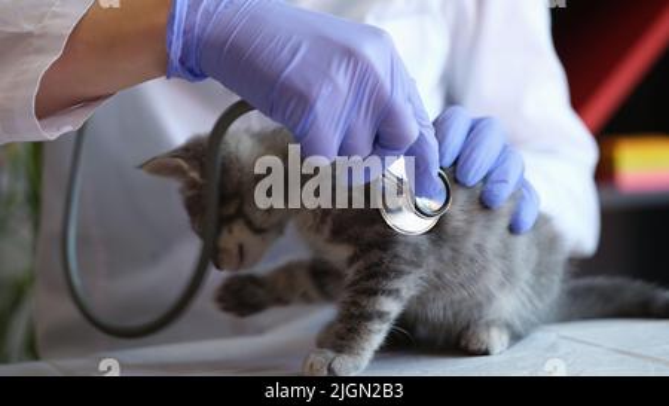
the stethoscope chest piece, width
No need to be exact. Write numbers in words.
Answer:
Five centimetres.
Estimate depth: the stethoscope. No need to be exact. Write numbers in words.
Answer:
Seventy-eight centimetres.
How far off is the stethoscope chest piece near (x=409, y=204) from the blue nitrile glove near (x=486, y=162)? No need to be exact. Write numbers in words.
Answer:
Eight centimetres.
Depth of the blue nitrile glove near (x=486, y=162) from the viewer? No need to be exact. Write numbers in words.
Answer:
Eighty-two centimetres.
